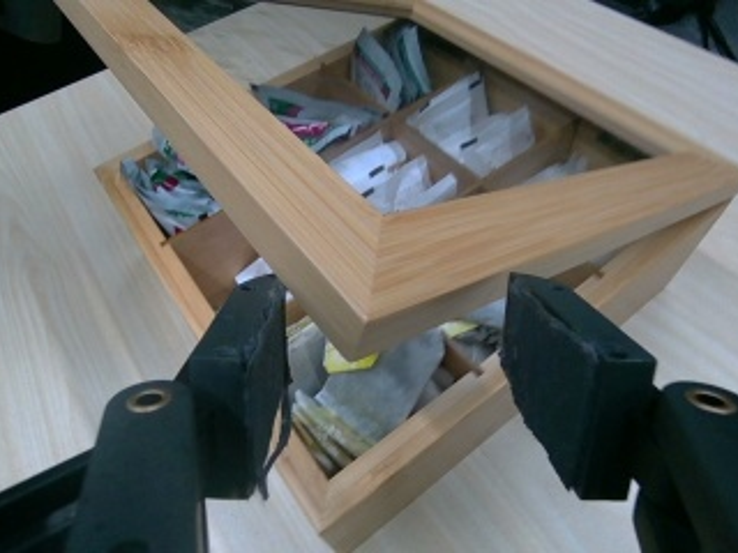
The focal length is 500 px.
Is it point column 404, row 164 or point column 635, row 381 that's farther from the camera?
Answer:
point column 404, row 164
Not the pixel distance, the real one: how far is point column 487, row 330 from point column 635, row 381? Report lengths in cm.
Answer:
16.2
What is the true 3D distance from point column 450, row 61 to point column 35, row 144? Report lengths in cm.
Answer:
34.5
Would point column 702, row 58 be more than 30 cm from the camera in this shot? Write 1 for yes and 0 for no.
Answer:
1
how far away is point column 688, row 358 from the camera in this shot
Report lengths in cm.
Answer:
26.7
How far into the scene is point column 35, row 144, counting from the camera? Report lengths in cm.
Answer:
40.8
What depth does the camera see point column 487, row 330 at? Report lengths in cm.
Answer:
23.0
